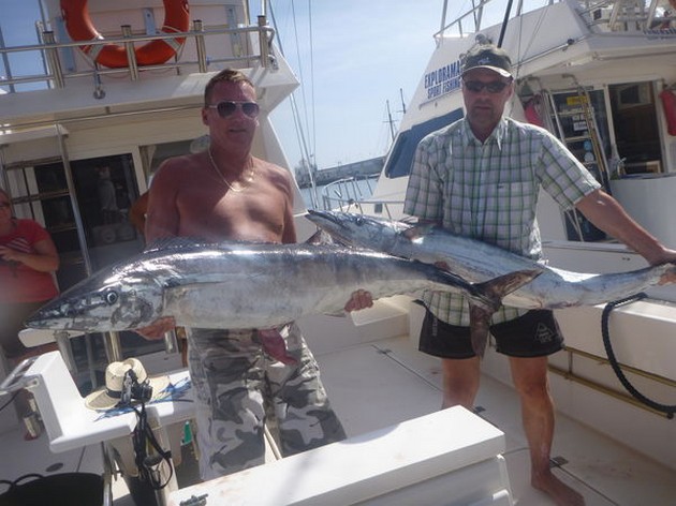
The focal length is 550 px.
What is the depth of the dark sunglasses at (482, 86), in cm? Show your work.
Edges: (464, 84), (507, 85)
Real size ≈ 14.8 cm
Apparent size = √((507 − 464)² + (85 − 84)²) = 43 px
Depth = focal length × real size / apparent size = 550 × 14.8 / 43 = 189.3 cm
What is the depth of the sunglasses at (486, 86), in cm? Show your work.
Edges: (464, 84), (508, 86)
Real size ≈ 14.9 cm
Apparent size = √((508 − 464)² + (86 − 84)²) = 44 px
Depth = focal length × real size / apparent size = 550 × 14.9 / 44 = 186.2 cm
